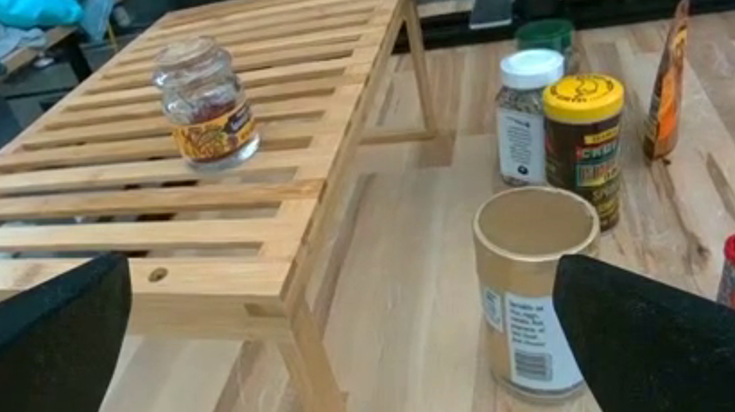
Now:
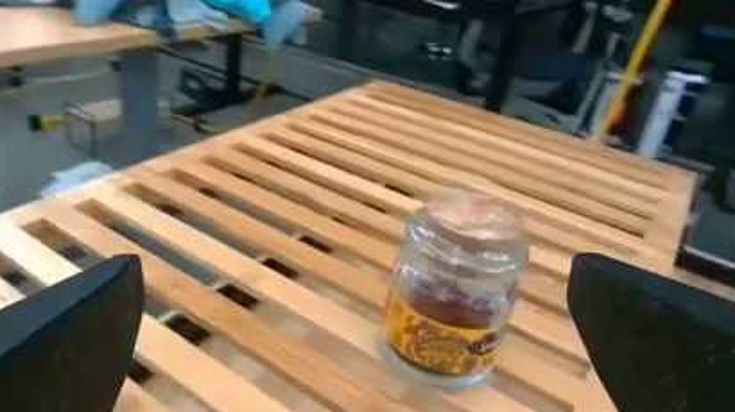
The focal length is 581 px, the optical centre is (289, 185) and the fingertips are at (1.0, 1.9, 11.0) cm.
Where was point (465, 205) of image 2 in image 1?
[181, 46]
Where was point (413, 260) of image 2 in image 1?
[170, 97]
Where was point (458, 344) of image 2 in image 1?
[216, 132]
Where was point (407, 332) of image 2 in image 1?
[187, 141]
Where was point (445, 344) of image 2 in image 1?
[209, 136]
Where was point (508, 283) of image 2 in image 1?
[229, 76]
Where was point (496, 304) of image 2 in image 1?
[227, 93]
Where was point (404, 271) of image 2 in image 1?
[169, 108]
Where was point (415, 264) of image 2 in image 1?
[172, 98]
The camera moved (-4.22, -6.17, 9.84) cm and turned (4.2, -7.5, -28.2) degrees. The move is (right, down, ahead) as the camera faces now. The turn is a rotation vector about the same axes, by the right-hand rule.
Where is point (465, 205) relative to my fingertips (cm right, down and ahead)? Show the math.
Same point in image 1: (181, 46)
Lens distortion: small
With the camera's turn undone = (181, 46) rotated by (-4.2, 7.5, 28.2) degrees = (322, 74)
Shift in x = 322 - 465 = -143 px
Pixels from centre = 322 - 289 = 33 px
Depth = (focal length × move right - pixels from centre × move ahead) / shift = (581 × (-4.22) - 33 × 9.84) / (-143) = (-2451.82 - 324.72) / (-143) = -2776.54 / (-143) = 19.4 cm
Right of the camera = (x - centre x) × depth / focal length = (465 - 289) × 19.4 / 581 = 5.9 cm
Down from the camera = (y - centre y) × depth / focal length = (205 - 185) × 19.4 / 581 = 0.7 cm
Offset = (right, down, depth) - fingertips = (5.9, 0.7, 19.4) - (1.0, 1.9, 11.0) = (4.9, -1.2, 8.4) cm
If I closed now, would that point be between the fingertips? no
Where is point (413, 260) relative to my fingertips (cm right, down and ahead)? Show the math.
Same point in image 1: (170, 97)
Lens distortion: small
With the camera's turn undone = (170, 97) rotated by (-4.2, 7.5, 28.2) degrees = (289, 113)
Shift in y = 113 - 260 = -147 px
Pixels from centre = 113 - 185 = -72 px
Depth = (focal length × move down - pixels from centre × move ahead) / shift = (581 × (-6.17) - (-72) × 9.84) / (-147) = (-3584.77 - (-708.48)) / (-147) = -2876.29 / (-147) = 19.6 cm
Right of the camera = (x - centre x) × depth / focal length = (413 - 289) × 19.6 / 581 = 4.2 cm
Down from the camera = (y - centre y) × depth / focal length = (260 - 185) × 19.6 / 581 = 2.5 cm
Offset = (right, down, depth) - fingertips = (4.2, 2.5, 19.6) - (1.0, 1.9, 11.0) = (3.2, 0.6, 8.6) cm
If I closed now, would that point be between the fingertips? no
